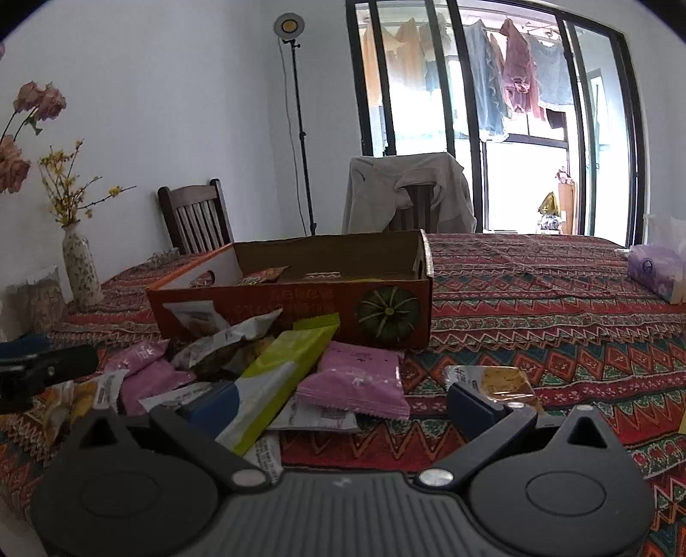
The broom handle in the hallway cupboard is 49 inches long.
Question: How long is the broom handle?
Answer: 49 inches

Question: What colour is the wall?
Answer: The wall is white.

Question: Between the lone snack packet at pixel (x=493, y=381) and the spot at (x=206, y=196), which is nearer the lens?
Answer: the lone snack packet at pixel (x=493, y=381)

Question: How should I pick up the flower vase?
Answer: Gently, keeping it upright

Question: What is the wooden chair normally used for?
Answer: Sitting on

